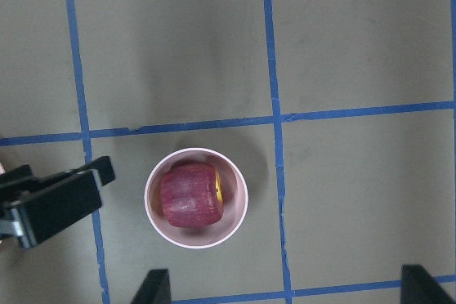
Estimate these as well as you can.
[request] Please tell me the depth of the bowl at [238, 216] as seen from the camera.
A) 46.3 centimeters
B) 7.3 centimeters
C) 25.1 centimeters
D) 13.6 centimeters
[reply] A) 46.3 centimeters
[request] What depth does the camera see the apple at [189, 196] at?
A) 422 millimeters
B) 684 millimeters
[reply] A) 422 millimeters
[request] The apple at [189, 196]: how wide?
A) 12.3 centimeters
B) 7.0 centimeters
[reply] B) 7.0 centimeters
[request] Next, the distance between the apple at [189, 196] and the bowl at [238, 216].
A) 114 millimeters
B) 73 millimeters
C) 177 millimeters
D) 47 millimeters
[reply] B) 73 millimeters
